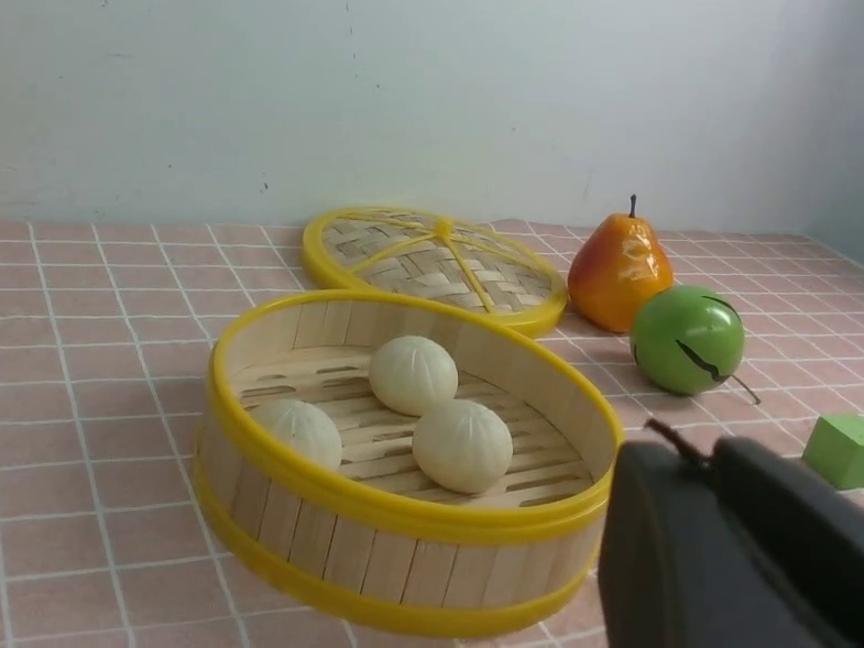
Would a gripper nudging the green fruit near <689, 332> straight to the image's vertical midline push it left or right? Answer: Left
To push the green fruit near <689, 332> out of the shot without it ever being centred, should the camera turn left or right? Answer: Left
